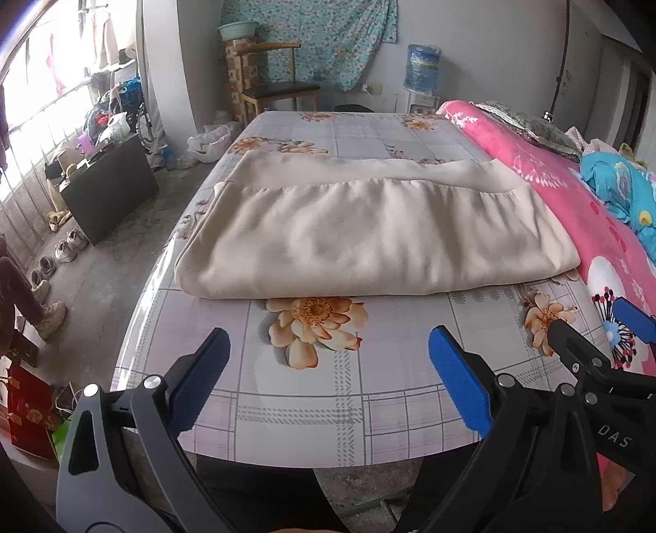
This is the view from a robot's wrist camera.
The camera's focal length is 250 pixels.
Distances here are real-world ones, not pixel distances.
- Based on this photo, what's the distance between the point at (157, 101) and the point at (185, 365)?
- The vector from the point at (157, 101) to the point at (185, 365) has a length of 76.3 inches.
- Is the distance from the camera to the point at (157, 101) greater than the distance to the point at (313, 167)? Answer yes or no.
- yes
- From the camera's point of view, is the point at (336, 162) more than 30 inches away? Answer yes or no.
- no
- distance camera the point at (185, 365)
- The point at (185, 365) has a depth from the camera of 2.9 inches.
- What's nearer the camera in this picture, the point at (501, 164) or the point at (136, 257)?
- Comparing the point at (501, 164) with the point at (136, 257), the nearer to the camera is the point at (501, 164).
